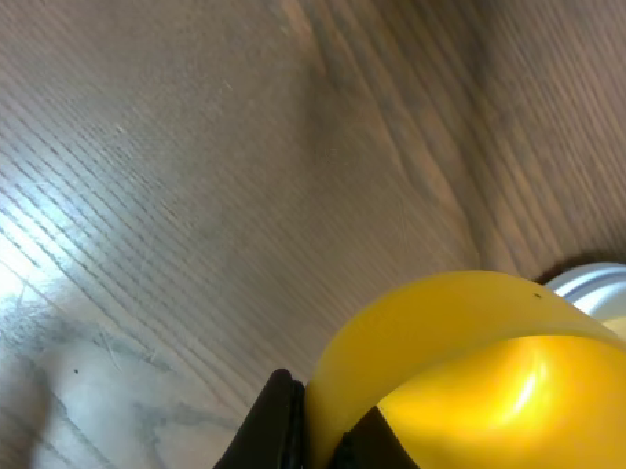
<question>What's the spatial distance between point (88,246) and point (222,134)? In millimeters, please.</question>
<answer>93 mm</answer>
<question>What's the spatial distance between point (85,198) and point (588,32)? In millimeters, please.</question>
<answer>311 mm</answer>
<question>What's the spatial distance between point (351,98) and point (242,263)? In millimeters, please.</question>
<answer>112 mm</answer>
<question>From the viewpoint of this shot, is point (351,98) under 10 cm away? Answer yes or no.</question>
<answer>no</answer>
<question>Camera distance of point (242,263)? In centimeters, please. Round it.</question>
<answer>26 cm</answer>
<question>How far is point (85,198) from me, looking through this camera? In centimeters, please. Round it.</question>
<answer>23 cm</answer>
